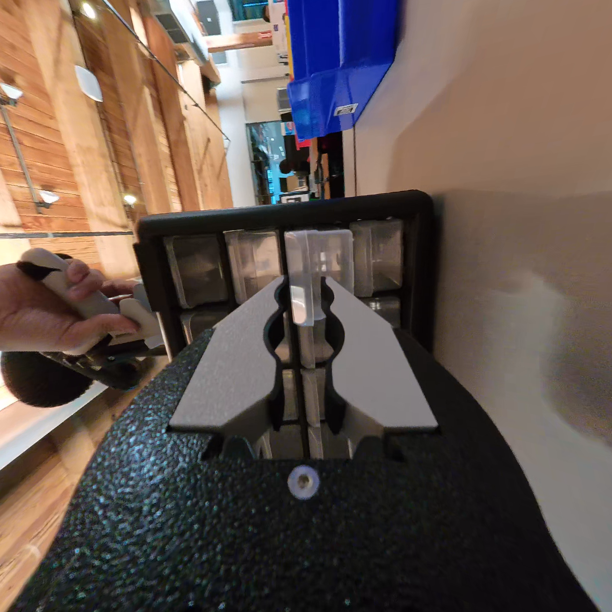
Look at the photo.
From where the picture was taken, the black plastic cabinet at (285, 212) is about 18 centimeters away.
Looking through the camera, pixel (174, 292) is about 20 centimeters away.
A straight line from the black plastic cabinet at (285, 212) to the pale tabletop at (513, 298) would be 14 centimeters long.
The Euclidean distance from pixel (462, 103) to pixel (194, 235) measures 18 centimeters.
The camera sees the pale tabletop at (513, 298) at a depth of 12 centimeters.
